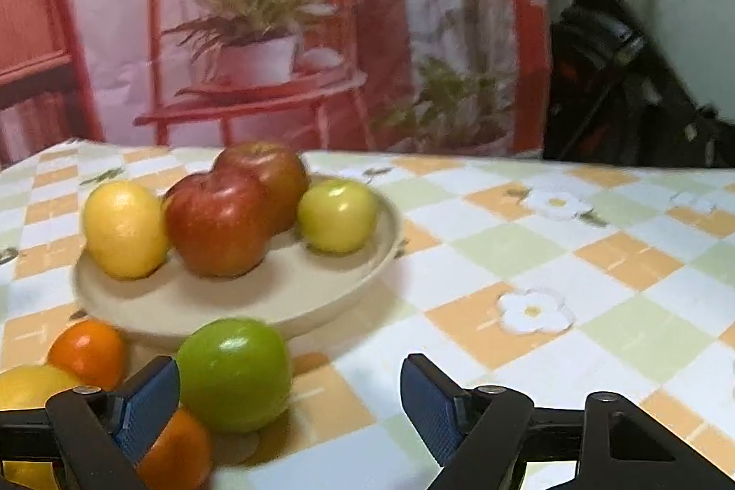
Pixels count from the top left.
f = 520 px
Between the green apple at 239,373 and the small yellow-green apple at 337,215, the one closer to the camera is the green apple.
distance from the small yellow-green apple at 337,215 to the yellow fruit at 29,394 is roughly 19.3 centimeters
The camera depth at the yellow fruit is 15.0 centimeters.
